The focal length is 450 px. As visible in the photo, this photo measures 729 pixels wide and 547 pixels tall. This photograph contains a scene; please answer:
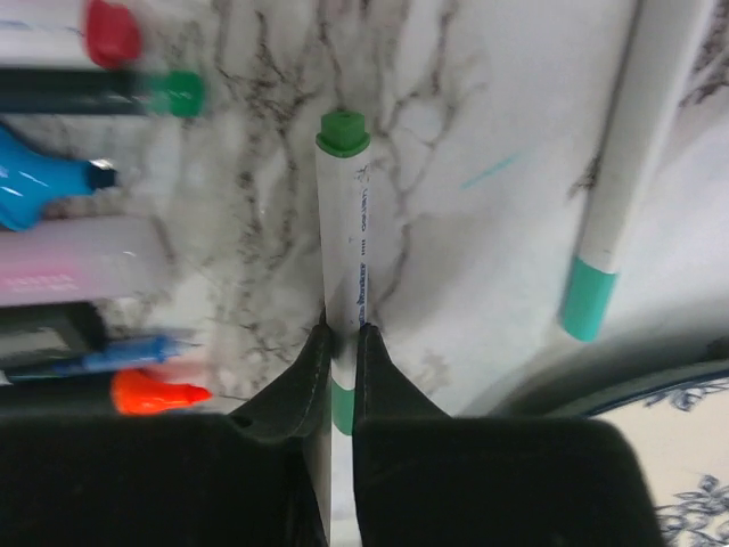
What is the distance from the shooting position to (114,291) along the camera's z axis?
120mm

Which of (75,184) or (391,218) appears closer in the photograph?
(75,184)

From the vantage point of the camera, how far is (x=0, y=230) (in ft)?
0.36

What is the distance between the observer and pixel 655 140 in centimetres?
10.3

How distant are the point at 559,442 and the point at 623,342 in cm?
15.6

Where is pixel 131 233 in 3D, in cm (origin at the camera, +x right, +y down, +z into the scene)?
(-6.1, -1.1, 11.5)

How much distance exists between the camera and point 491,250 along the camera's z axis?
0.441ft

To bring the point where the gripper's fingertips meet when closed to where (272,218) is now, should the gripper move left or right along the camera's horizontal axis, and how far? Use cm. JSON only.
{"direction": "left", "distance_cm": 2.0}

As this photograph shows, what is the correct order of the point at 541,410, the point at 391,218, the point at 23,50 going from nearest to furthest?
the point at 23,50 < the point at 391,218 < the point at 541,410

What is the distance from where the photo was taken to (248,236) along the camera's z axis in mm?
127

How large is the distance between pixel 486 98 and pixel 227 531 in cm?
10.1

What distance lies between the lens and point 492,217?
0.417 ft

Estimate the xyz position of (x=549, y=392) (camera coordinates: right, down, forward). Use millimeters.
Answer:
(75, 48, 182)

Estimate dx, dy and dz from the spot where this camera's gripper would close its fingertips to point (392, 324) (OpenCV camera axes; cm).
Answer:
(1.5, -0.3, 0.3)

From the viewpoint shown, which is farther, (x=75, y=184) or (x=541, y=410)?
(x=541, y=410)

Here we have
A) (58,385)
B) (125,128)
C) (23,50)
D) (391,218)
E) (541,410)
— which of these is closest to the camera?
(23,50)

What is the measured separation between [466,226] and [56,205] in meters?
0.11

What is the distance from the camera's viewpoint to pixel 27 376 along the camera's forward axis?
145 mm

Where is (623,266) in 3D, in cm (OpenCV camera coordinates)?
(8.2, -0.3, 14.1)

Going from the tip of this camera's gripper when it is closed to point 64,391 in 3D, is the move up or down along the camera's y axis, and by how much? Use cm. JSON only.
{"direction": "down", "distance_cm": 1.9}

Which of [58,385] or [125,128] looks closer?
[125,128]

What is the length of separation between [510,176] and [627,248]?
39 millimetres

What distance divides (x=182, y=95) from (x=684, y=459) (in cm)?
25.5

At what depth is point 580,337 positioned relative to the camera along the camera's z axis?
0.483 ft

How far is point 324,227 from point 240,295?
0.127 feet

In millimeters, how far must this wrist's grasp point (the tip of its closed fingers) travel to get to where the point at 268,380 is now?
41

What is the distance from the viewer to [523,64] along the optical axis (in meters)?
0.10
